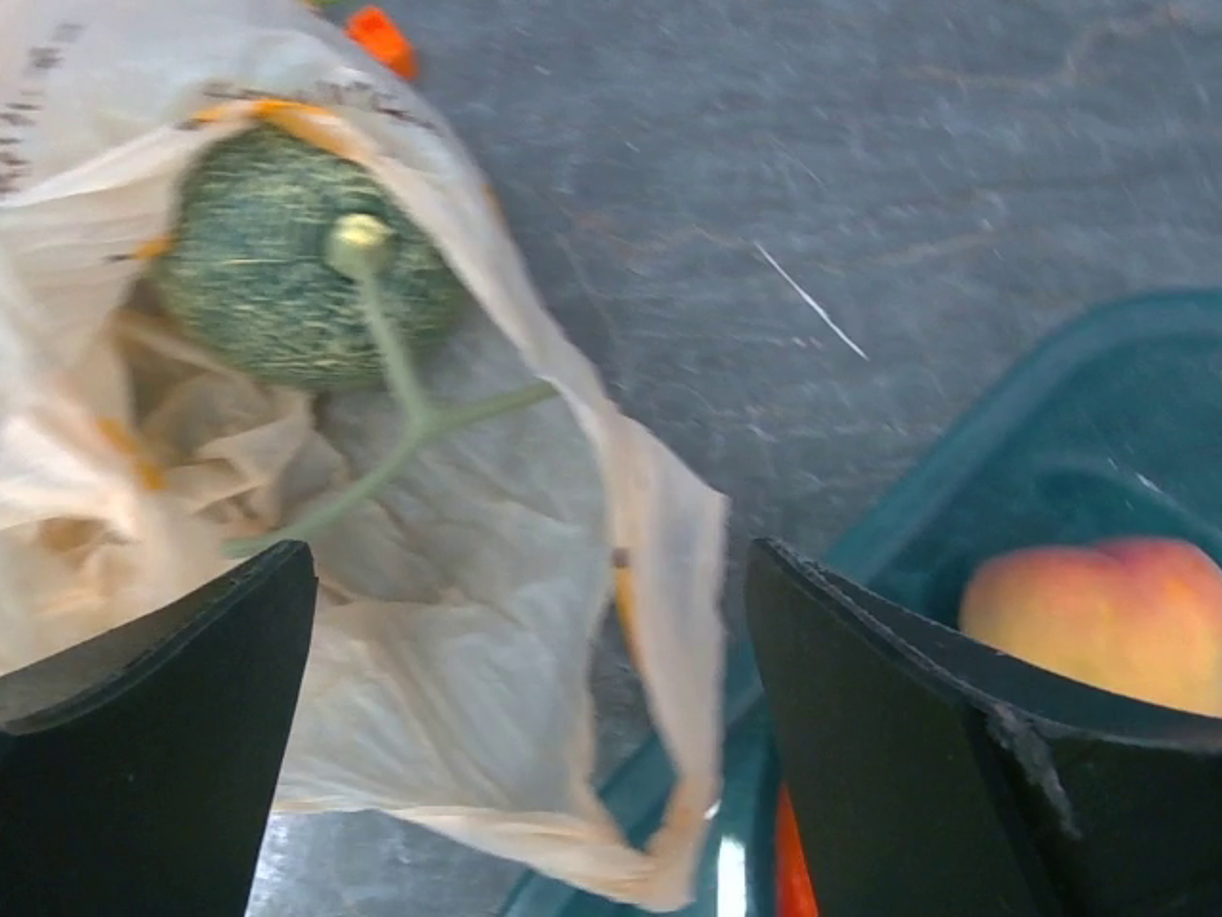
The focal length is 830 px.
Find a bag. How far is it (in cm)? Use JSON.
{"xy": [25, 507], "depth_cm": 20.6}
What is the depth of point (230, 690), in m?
0.11
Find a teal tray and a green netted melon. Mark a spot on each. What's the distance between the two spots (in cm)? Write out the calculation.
Teal tray: at (1127, 438), depth: about 33.1 cm
Green netted melon: at (251, 287), depth: about 26.5 cm
Gap in the image plane: about 33.5 cm
Depth gap = 33.1 - 26.5 = 6.6 cm
Distance = sqrt(gap in the image plane^2 + depth gap^2) = sqrt(33.5^2 + 6.6^2) = 34.1 cm
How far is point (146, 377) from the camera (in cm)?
32.6
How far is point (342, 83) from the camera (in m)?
0.25
